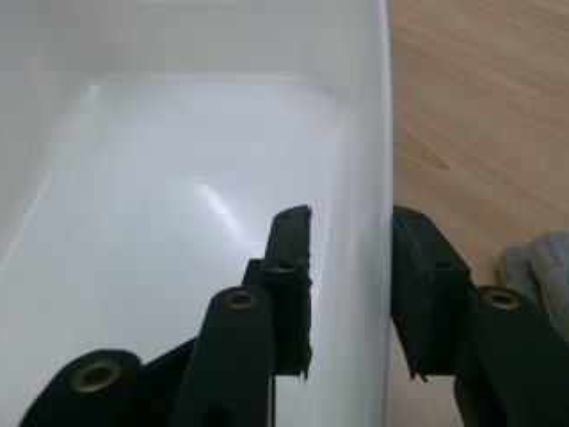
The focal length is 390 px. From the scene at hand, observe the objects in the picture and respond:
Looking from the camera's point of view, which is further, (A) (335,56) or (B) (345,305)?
(A) (335,56)

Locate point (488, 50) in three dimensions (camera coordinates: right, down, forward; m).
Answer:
(0.136, -0.109, 0.247)

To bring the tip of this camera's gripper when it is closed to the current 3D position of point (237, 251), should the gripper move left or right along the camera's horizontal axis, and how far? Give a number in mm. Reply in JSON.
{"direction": "left", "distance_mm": 41}

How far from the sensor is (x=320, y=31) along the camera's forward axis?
0.760ft

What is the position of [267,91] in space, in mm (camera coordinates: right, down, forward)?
(-10, -79, 251)

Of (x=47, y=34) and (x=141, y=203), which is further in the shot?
(x=47, y=34)

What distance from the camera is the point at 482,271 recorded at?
18.0cm

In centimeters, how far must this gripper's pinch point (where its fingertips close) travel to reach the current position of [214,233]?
10.8

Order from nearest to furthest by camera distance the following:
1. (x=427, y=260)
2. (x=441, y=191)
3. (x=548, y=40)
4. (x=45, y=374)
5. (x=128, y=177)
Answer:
(x=427, y=260) < (x=45, y=374) < (x=441, y=191) < (x=128, y=177) < (x=548, y=40)

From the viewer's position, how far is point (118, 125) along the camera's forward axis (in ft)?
0.793

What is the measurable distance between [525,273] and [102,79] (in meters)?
0.269

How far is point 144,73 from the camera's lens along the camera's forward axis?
0.858ft

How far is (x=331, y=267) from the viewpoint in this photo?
0.194 m

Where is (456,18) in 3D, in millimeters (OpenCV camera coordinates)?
(122, -139, 265)

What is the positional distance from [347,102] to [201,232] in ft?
0.398

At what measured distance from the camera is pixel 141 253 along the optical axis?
203 mm

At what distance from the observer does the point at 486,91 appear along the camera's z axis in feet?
0.760

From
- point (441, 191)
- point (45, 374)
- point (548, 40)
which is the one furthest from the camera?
point (548, 40)

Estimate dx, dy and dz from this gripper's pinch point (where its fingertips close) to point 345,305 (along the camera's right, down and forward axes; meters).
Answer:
(0.012, 0.037, 0.072)

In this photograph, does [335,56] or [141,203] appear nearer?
[141,203]

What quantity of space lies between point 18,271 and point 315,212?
15.3cm

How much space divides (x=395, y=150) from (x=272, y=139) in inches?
2.87

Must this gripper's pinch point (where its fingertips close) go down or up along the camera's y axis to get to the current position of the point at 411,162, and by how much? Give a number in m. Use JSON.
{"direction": "up", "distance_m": 0.035}

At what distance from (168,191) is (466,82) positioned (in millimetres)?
194

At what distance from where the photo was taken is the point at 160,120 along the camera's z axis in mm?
242

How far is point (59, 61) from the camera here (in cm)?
24.6

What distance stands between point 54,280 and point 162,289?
0.180 feet
